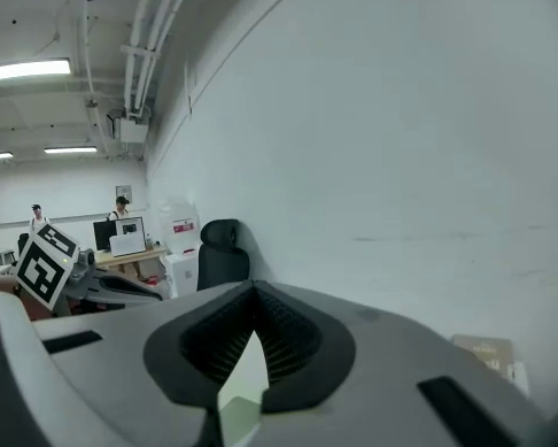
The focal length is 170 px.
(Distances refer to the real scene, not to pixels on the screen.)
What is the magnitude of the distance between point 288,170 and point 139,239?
262.9 cm

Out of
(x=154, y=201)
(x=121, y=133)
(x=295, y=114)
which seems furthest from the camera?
(x=154, y=201)

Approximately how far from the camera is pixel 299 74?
526 millimetres

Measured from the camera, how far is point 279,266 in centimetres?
80.2

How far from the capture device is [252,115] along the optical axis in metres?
0.745

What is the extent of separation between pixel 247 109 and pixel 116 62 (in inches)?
105.30

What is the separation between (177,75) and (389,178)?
8.358 ft

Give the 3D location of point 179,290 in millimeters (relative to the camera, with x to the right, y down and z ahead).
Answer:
(-867, 625, 1380)

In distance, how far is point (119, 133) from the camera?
2299 mm

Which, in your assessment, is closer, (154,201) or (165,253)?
(165,253)

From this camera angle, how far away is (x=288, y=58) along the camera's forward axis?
0.530 metres

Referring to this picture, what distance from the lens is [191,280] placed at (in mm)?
1409

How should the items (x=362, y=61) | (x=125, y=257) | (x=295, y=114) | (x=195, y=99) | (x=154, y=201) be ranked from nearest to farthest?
(x=362, y=61), (x=295, y=114), (x=195, y=99), (x=125, y=257), (x=154, y=201)

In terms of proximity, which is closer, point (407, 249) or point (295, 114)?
point (407, 249)

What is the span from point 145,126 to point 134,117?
0.934 feet

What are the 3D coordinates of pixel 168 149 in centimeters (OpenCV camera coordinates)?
(-154.4, -100.8, 198.4)

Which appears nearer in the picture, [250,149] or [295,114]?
[295,114]

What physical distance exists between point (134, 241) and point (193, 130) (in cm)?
196.1

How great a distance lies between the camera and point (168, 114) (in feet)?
6.128

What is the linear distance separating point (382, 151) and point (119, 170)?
6668 millimetres

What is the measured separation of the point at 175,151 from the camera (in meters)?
1.744

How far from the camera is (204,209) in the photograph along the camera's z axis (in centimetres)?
129.9

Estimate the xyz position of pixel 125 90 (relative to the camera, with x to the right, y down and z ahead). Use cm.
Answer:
(-183.5, -158.2, 123.0)
